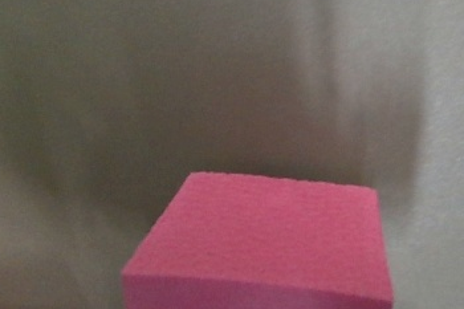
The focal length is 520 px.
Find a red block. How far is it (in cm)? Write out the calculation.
Location: (257, 287)
Edge pixels: (126, 306), (390, 306)
Span in the image = 390 - 126 = 264 px
Real span: about 5.7 cm
Depth = focal length * real span / span in the image = 520 * 5.7 / 264 = 11.2 cm
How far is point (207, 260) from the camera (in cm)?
11.2
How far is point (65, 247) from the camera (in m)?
0.18
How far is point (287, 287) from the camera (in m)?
0.11
